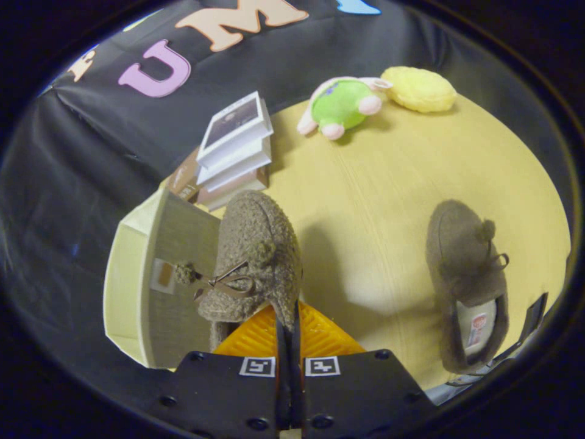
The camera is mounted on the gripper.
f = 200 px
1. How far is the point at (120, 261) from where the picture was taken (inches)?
10.5in.
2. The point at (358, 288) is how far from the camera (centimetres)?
23.4cm.
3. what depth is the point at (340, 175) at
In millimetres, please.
325mm.
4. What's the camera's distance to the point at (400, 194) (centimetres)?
26.0cm.
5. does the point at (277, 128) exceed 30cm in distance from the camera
Yes.
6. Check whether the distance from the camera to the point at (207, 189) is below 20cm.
No.
